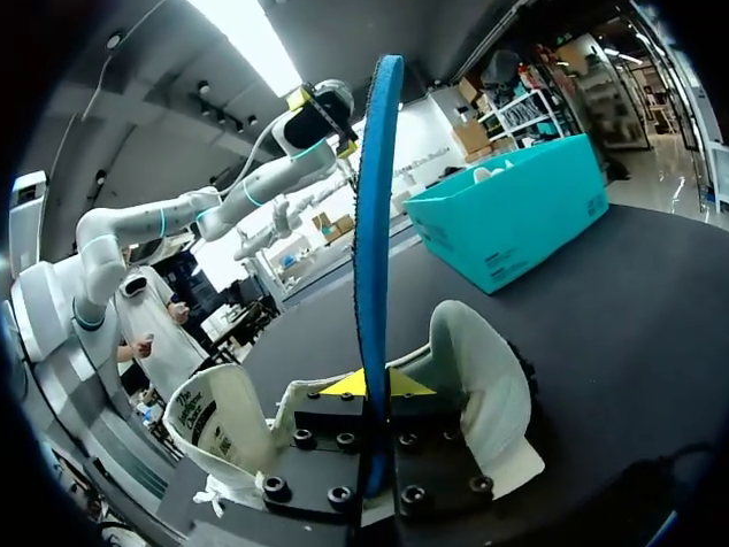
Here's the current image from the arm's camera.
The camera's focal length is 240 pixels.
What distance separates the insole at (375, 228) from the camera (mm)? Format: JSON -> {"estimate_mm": 77}
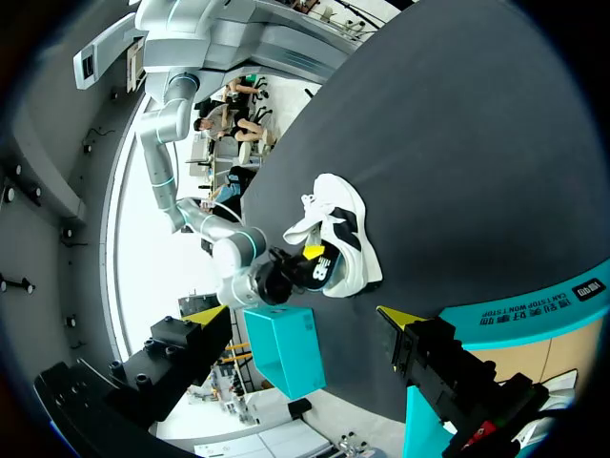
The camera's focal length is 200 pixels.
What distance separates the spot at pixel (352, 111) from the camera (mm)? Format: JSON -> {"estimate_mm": 428}
